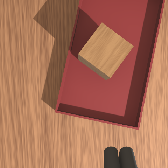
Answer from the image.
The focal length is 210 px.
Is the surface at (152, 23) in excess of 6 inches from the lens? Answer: Yes.
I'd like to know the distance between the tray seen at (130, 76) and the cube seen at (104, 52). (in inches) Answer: 3.1
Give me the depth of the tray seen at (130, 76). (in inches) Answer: 13.7
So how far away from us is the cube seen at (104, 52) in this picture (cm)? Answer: 29.3
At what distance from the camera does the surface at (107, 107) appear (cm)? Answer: 34.6
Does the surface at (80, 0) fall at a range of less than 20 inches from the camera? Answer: Yes.
